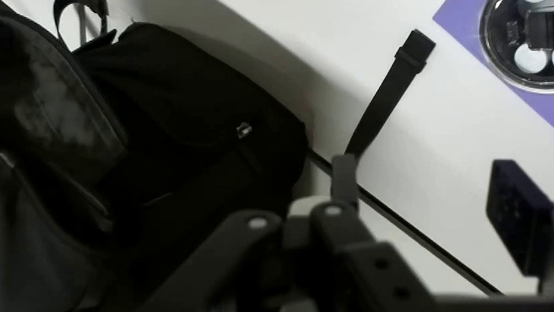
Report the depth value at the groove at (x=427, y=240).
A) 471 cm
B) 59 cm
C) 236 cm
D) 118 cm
B
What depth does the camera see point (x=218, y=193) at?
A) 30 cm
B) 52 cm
B
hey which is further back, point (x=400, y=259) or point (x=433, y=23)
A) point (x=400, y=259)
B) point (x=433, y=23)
B
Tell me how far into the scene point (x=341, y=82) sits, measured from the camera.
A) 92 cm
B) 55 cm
B
